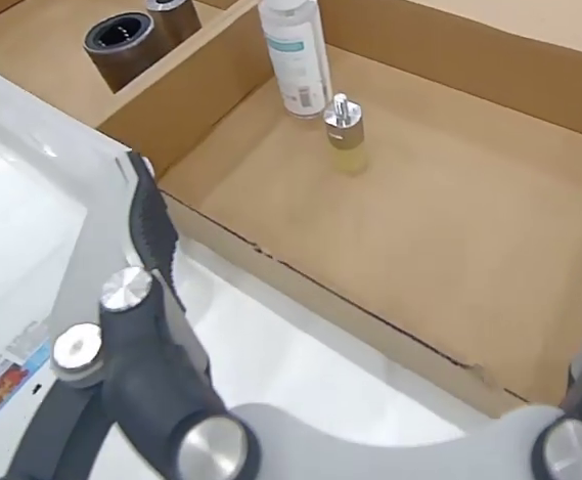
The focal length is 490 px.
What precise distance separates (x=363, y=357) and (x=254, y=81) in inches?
9.38

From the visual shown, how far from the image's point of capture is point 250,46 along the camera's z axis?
15.04 inches

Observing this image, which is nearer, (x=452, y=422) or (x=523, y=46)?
(x=452, y=422)

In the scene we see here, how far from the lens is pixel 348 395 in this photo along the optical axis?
0.27 metres

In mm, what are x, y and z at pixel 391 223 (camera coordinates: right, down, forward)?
(60, -10, 316)

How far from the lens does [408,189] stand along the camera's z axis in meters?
0.33

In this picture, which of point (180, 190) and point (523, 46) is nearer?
point (523, 46)

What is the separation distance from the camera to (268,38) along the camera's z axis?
323mm

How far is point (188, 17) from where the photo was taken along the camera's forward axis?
1.264 ft

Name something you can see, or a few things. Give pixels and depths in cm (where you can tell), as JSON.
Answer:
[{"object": "dark ring", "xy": [117, 41]}, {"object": "smaller cylinder", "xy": [172, 7], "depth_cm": 37.1}, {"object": "spray bottle", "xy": [291, 29], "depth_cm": 31.0}, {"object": "small vial", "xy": [345, 137], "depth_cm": 32.2}]

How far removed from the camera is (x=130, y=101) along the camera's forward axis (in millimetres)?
334

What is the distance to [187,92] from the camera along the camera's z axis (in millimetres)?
363

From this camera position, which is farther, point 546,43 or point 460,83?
point 460,83

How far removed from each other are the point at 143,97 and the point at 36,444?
0.28 metres

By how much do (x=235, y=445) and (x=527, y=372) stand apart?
0.750 ft

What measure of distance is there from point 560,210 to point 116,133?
0.948 ft

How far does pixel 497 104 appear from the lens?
1.137 feet

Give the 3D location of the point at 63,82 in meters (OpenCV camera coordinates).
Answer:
(-0.200, -0.139, 0.462)
